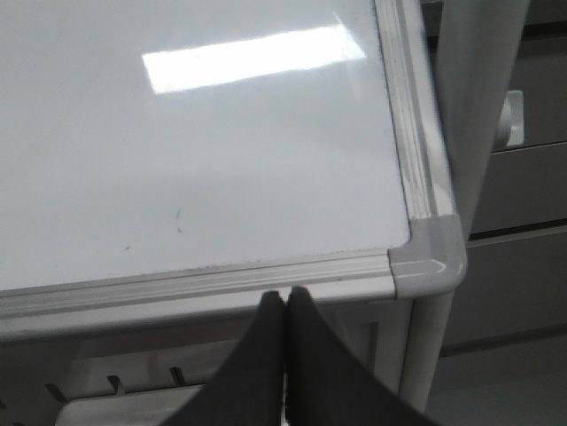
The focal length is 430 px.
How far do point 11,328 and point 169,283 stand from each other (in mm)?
64

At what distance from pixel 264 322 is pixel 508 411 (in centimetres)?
114.6

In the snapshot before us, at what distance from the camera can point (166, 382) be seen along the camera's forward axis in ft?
1.068

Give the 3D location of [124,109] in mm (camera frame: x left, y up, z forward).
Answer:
(74, 43, 198)

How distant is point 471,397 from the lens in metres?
1.017

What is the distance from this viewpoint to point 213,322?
0.605 feet

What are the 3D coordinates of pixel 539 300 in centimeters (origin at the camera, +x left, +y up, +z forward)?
(-53.6, -20.4, 92.6)

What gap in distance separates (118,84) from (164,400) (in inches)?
9.21

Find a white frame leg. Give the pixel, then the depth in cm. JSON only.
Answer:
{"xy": [425, 354], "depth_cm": 27.9}

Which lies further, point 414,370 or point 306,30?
point 414,370

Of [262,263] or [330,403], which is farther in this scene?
[262,263]

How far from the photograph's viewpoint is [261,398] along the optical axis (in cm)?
6.8

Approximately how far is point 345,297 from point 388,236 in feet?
0.106

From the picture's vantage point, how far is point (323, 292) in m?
0.178

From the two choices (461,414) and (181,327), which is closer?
(181,327)

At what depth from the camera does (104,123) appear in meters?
0.197

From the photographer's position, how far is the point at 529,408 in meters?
1.011

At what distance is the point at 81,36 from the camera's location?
0.671ft
